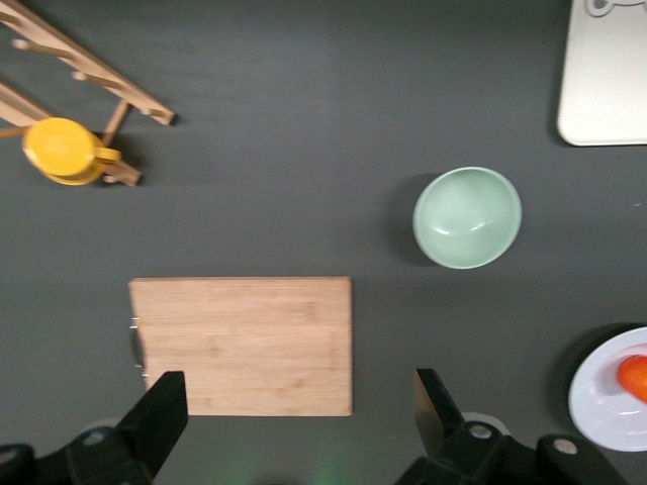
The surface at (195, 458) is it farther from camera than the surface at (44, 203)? Yes
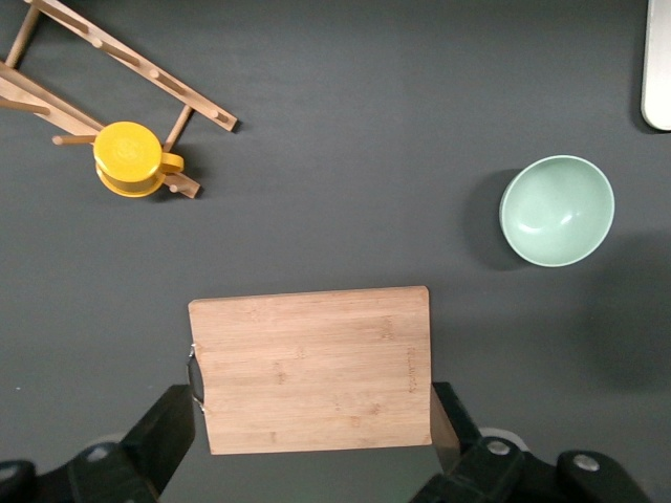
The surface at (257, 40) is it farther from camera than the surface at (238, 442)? No
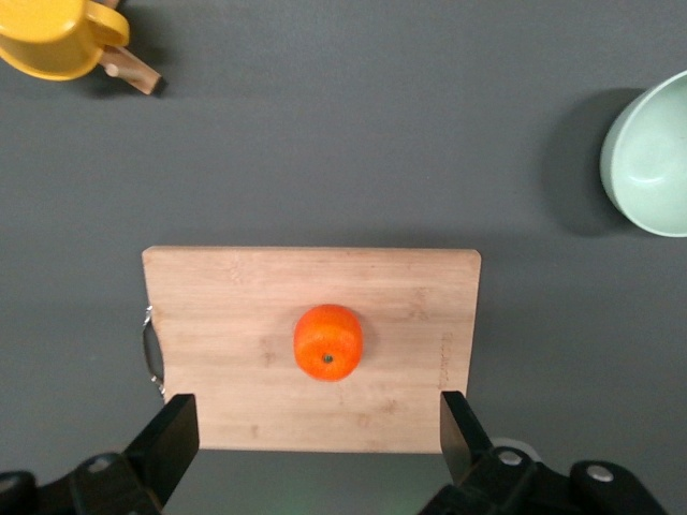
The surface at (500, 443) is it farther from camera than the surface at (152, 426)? Yes
